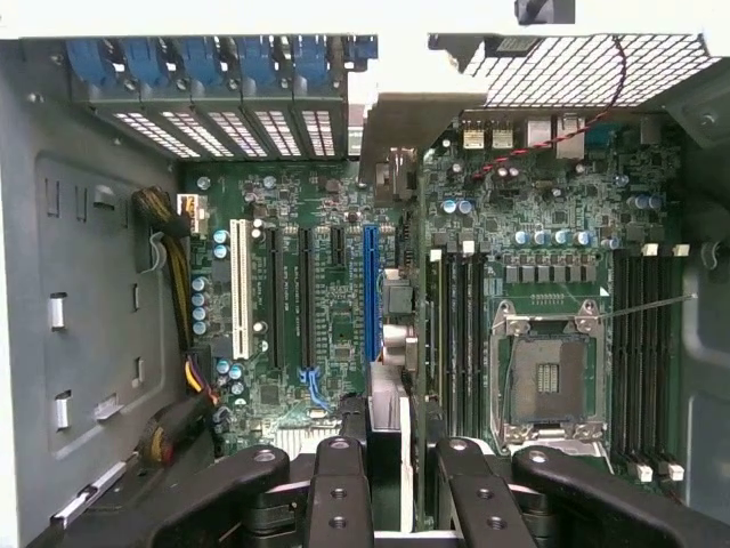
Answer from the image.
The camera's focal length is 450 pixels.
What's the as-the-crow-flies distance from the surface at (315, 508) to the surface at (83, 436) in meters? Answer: That's roughly 0.149 m.
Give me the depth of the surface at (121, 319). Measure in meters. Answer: 0.215 m, roughly.
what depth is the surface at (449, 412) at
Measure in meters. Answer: It's 0.291 m away.
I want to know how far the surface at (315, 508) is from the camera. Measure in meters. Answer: Around 0.079 m.
